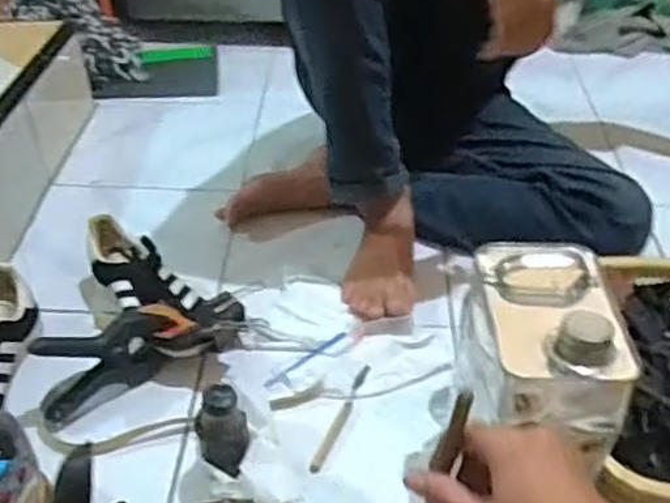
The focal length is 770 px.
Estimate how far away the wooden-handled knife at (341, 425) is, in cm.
83.2
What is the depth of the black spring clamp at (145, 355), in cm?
85.1
